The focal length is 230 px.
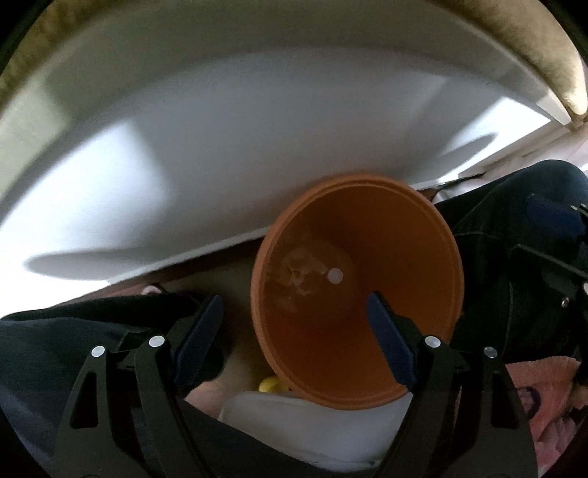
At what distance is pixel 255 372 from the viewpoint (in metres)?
0.402

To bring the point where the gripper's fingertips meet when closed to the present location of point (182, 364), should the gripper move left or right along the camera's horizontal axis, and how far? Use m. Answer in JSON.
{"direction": "left", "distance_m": 0.041}

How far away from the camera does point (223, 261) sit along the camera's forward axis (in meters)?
0.414

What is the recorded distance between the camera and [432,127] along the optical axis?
15.0 centimetres

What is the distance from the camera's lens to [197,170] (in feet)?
0.400

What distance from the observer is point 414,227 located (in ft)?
0.824

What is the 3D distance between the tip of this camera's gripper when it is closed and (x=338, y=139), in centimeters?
10.7

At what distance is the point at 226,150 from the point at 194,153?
1.9 cm

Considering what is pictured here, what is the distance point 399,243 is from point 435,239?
0.207ft

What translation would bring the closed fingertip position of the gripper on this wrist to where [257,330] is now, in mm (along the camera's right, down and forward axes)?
(-31, 38, 39)

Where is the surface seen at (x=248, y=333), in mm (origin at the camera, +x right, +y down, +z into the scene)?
(-92, 184, 409)

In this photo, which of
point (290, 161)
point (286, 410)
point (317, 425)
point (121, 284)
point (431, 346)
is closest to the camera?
point (431, 346)

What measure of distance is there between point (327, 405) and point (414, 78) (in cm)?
25.3

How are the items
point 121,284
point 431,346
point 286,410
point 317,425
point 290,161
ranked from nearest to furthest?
point 431,346 < point 290,161 < point 317,425 < point 286,410 < point 121,284

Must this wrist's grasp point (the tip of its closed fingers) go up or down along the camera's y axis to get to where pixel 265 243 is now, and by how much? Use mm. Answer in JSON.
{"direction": "up", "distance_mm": 31}

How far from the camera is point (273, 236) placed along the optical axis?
18.6cm

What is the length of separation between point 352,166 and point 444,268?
167mm

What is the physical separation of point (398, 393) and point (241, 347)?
1.032 feet

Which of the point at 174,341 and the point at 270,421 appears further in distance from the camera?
the point at 270,421

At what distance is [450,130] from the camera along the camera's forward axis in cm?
16.1

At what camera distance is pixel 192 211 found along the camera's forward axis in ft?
0.604

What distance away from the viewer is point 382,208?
0.257m

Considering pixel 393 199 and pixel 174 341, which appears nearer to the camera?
pixel 174 341

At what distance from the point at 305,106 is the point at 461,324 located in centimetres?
26.0

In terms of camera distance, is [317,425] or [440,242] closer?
[317,425]

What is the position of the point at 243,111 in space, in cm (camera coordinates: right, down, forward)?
(-2.3, -5.5, 8.6)

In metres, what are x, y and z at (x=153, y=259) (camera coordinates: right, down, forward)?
(-0.218, 0.031, 0.298)
